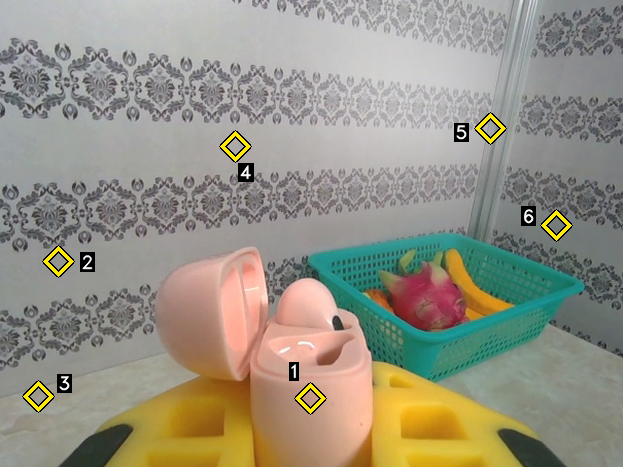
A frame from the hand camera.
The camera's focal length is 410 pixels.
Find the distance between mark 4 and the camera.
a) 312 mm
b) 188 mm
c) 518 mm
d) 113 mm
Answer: c
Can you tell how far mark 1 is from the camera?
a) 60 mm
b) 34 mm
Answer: a
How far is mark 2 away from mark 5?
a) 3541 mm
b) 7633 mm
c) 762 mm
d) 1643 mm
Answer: c
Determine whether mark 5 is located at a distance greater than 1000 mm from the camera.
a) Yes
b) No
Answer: b
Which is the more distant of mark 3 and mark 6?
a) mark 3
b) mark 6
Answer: b
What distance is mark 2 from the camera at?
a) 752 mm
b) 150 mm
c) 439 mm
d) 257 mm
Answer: c
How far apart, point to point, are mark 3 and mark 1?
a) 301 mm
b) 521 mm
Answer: b
